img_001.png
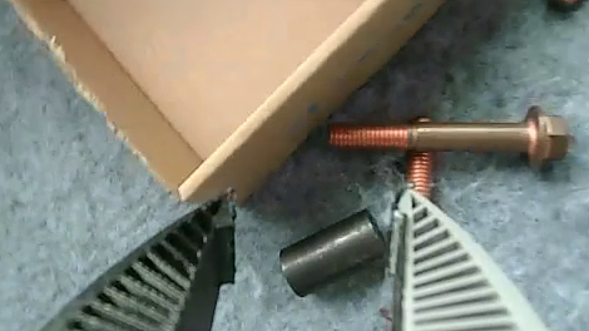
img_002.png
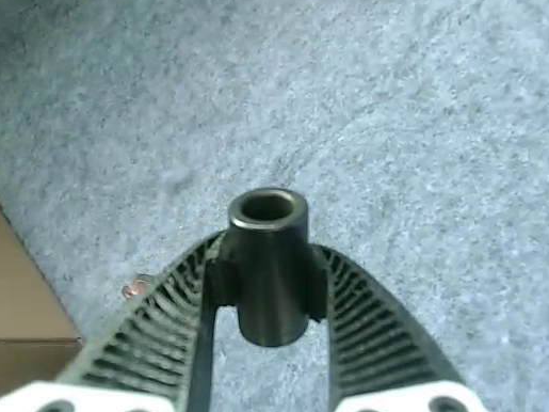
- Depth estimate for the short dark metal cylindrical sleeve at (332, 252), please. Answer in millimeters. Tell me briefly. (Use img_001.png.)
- Looks like 188 millimeters.
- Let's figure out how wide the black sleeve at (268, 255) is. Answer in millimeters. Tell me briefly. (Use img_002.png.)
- The black sleeve at (268, 255): about 24 millimeters.
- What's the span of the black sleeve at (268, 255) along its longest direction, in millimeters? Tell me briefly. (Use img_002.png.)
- 38 millimeters, roughly.
